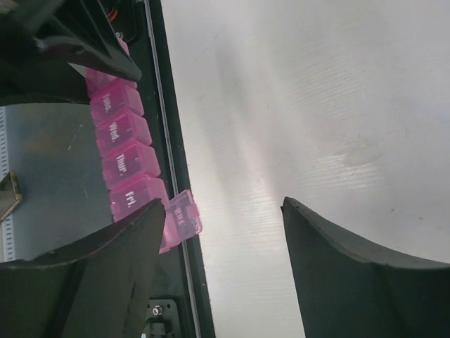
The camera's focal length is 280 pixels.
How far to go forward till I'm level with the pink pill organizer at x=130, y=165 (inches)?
2.1
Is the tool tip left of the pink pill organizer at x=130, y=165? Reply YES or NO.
NO
